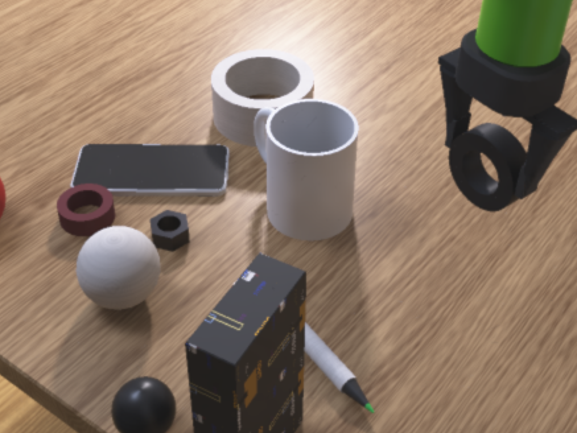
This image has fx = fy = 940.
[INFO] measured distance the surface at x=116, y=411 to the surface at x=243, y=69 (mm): 425
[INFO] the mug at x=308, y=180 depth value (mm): 792
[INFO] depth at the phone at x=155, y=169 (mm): 897
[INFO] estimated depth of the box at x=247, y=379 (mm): 567
